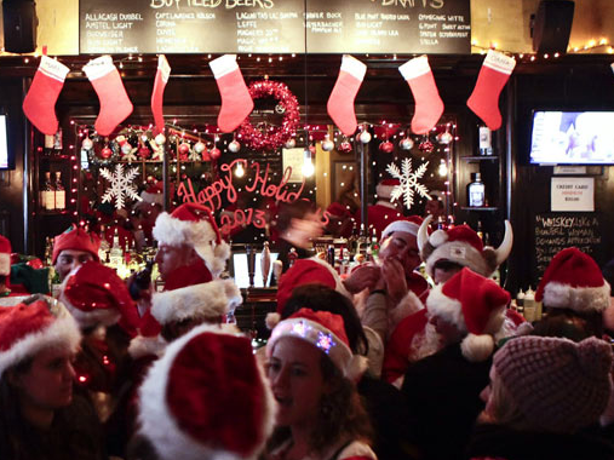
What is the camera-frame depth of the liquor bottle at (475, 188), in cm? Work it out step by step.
Edge pixels: (476, 172), (475, 208)
True size across the view ≈ 33.4 cm
Size in the image = sqrt((476 - 475)^2 + (208 - 172)^2) = 36 px
Focal length ≈ 860 px
Depth = focal length * true size / size in the image = 860 * 33.4 / 36 = 797.9 cm
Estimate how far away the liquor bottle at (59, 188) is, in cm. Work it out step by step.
Edge pixels: (55, 171), (61, 211)
True size across the view ≈ 37.2 cm
Size in the image = sqrt((61 - 55)^2 + (211 - 171)^2) = 40 px
Depth = focal length * true size / size in the image = 860 * 37.2 / 40 = 799.8 cm
